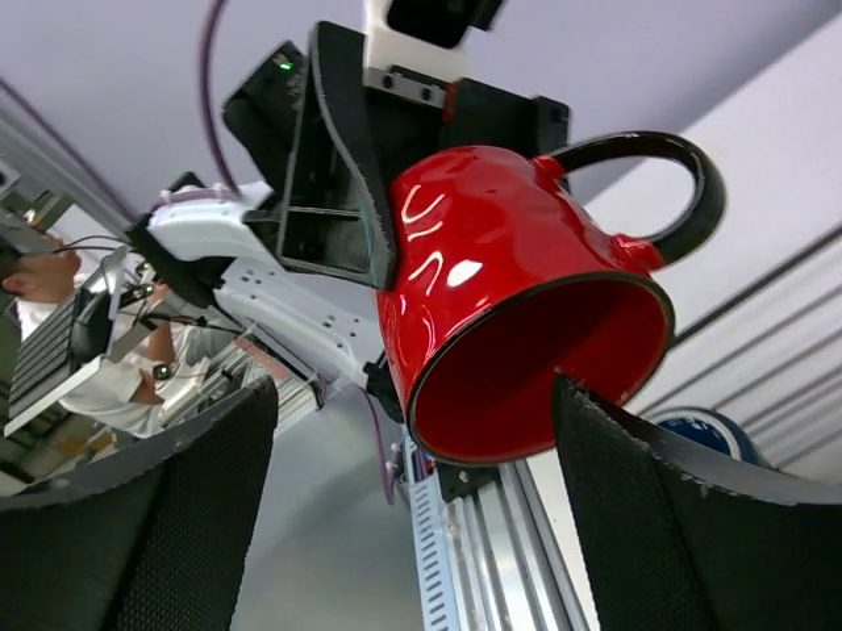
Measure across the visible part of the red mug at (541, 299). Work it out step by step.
Real size ≈ 8.4 cm
Edge pixels: (379, 313), (663, 289)
Size in pixels = √((663 - 379)² + (313 - 289)²) = 285 px
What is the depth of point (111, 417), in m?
1.58
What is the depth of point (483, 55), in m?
0.71
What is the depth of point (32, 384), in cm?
81.4
